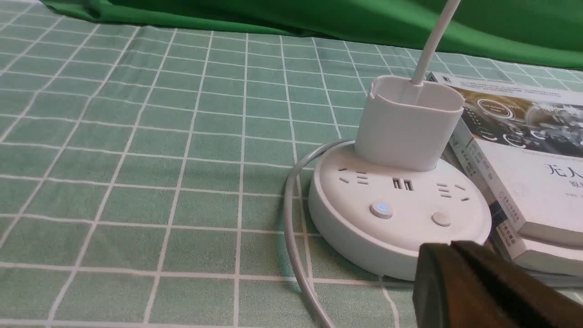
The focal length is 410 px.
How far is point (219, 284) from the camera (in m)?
0.267
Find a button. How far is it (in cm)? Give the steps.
Pixel: (381, 210)
Endpoints: (371, 205), (392, 213)
Size in the image = √((392 − 371)² + (213 − 205)²) = 22 px
Physical size ≈ 1.6 cm
Distance from the camera = focal length × physical size / size in the image = 410 × 1.6 / 22 = 29.8 cm
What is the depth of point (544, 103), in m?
0.470
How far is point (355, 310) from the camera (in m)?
0.265
